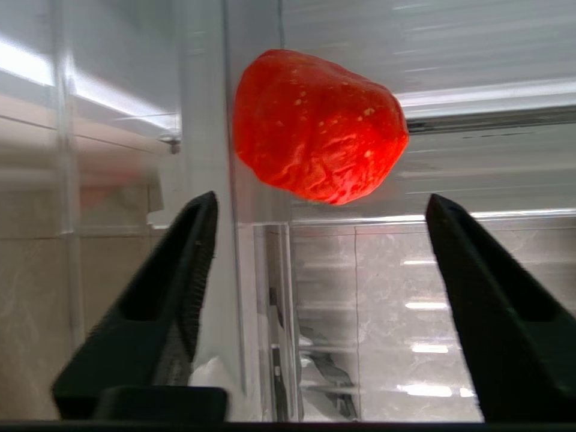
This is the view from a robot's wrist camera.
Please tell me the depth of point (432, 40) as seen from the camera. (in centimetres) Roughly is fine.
around 23 cm
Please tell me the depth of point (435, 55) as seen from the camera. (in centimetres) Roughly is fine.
around 23 cm
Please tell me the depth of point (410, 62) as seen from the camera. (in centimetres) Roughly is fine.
around 24 cm
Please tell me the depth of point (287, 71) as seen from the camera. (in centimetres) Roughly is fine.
around 15 cm
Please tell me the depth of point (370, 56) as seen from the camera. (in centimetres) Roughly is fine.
around 24 cm
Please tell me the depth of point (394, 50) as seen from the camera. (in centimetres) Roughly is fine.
around 23 cm
